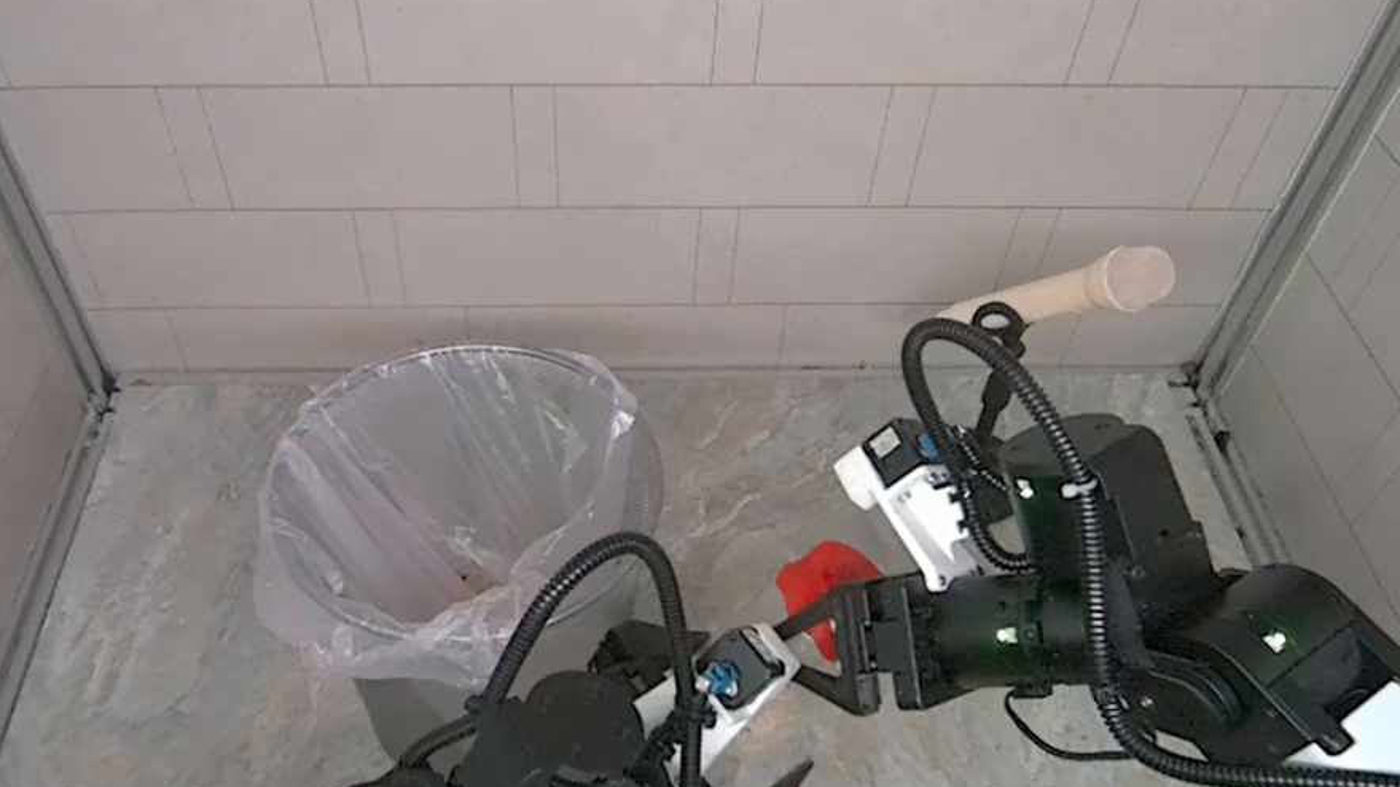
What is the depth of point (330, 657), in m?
0.73
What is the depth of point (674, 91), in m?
1.02
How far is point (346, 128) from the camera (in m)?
1.04
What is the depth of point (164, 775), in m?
0.94
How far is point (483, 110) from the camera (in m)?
1.04
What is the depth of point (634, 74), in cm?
100.7
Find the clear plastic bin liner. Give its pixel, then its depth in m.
(400, 496), 0.889 m
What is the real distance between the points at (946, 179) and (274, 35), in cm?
61.0
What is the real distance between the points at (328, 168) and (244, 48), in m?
0.13
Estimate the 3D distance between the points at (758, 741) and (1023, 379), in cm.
27.4
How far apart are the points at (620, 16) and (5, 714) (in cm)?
77.4
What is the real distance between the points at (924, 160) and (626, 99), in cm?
28.1
